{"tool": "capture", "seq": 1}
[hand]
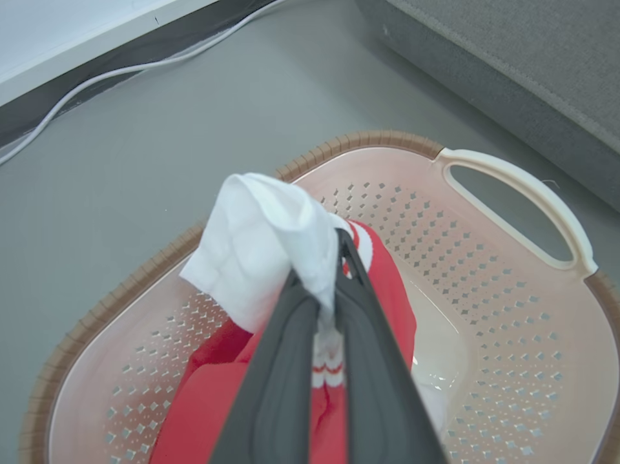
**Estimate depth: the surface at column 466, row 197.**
0.198 m.

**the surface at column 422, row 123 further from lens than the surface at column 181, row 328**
Yes.

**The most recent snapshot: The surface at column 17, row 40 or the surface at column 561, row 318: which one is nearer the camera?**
The surface at column 561, row 318.

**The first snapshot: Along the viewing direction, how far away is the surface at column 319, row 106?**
0.375 m.

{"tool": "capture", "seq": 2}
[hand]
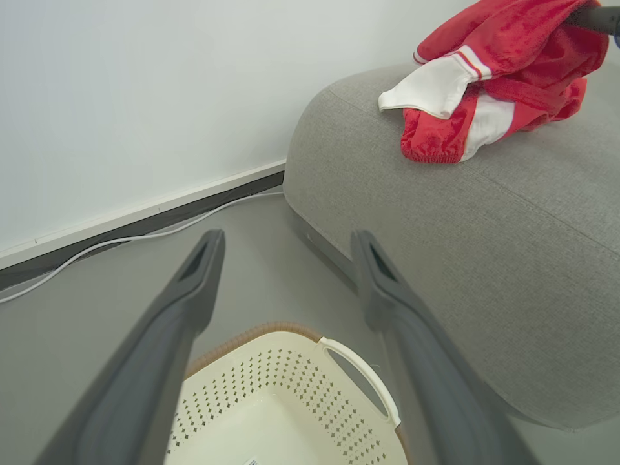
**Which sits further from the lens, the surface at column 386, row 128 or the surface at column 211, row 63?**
The surface at column 211, row 63.

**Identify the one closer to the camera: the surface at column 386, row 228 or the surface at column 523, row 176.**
The surface at column 523, row 176.

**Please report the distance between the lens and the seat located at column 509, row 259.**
0.322 m.

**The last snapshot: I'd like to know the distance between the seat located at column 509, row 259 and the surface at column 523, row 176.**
0.084 m.

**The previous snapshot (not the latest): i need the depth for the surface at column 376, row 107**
0.376 m.

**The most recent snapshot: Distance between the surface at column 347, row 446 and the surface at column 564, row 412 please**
0.224 m.

